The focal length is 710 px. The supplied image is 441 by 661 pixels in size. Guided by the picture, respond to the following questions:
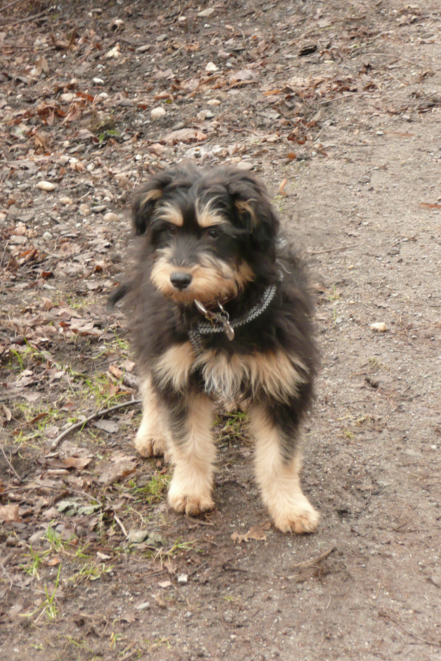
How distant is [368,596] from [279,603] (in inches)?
17.3

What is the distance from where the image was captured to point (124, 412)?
5.00 metres

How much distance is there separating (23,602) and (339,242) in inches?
161

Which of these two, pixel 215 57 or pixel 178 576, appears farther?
pixel 215 57

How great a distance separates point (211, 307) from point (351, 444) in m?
1.57

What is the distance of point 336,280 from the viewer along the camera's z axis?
5927mm

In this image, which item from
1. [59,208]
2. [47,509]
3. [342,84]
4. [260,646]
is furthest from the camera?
[342,84]

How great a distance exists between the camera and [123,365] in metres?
5.29

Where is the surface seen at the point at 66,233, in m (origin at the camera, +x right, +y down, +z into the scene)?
(-1.46, -0.91, 6.76)

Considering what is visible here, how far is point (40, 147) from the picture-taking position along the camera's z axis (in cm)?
799

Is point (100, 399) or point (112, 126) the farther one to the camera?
point (112, 126)

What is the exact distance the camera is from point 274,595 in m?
3.54

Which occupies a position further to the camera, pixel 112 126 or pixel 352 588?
pixel 112 126

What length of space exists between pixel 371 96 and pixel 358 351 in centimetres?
421

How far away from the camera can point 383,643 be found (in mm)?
3233

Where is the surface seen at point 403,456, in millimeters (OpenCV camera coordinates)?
(1127, 774, 4400)

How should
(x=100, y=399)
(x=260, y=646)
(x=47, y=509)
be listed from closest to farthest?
(x=260, y=646) < (x=47, y=509) < (x=100, y=399)

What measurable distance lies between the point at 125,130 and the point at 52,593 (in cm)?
591

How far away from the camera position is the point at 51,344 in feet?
17.8

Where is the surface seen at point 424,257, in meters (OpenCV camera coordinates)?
(1.73, -0.62, 6.05)

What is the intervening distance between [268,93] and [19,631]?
6.72m

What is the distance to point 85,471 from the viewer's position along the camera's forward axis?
14.4 ft

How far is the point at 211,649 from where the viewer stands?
326cm
